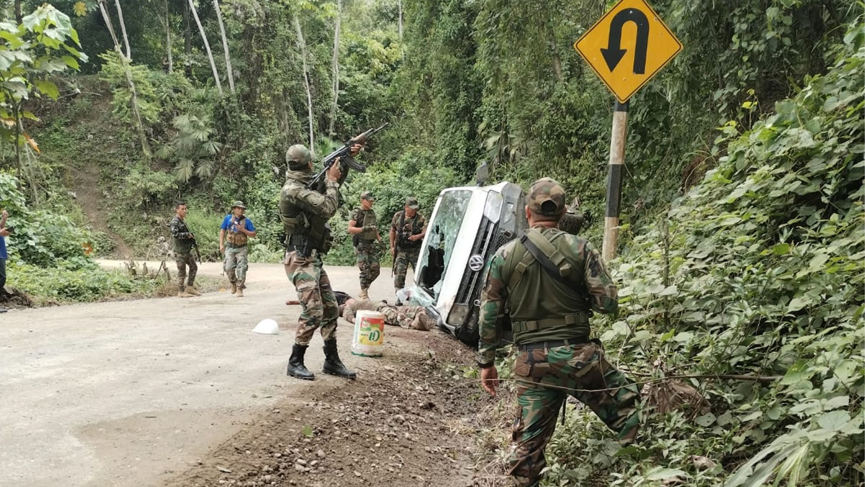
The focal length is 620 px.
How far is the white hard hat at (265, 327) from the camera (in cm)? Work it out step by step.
Endpoints: (252, 330), (278, 331)
Real size ≈ 33.4 cm
Size in the image = √((278 - 252)² + (331 - 330)²) = 26 px
Distance = focal length × real size / size in the image = 620 × 33.4 / 26 = 796.5 cm
